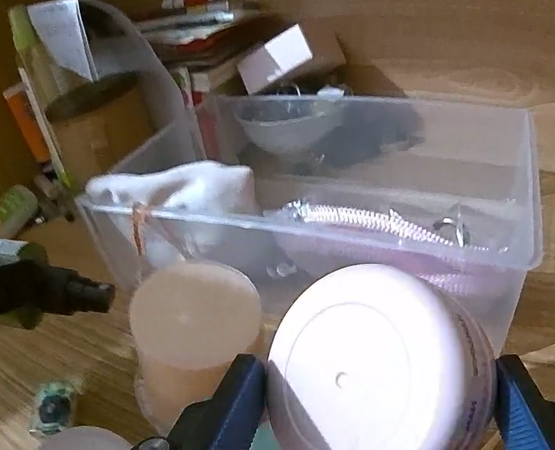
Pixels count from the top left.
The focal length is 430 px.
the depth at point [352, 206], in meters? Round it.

Looks like 0.33 m.

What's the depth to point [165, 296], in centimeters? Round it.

Estimated at 17 cm.

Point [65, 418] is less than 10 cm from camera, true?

nope

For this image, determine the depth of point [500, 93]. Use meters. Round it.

0.34 m, roughly.

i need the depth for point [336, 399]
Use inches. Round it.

I'd say 4 in.

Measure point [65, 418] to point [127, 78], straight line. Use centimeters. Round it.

Roughly 28 cm in a straight line.

